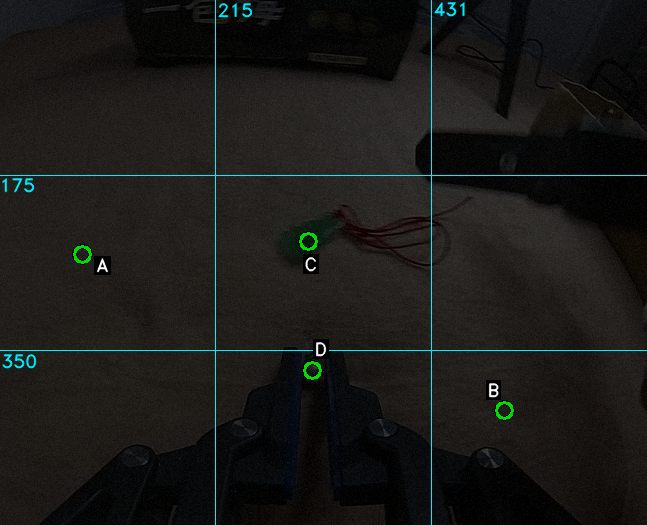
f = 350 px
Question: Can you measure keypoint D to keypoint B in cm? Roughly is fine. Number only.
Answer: 8

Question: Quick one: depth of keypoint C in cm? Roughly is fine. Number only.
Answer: 15

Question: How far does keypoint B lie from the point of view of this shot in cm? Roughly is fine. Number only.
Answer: 12

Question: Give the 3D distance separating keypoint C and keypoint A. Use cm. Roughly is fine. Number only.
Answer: 11

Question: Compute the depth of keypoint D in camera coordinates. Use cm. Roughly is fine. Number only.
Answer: 12

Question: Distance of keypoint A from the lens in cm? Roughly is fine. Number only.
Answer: 13

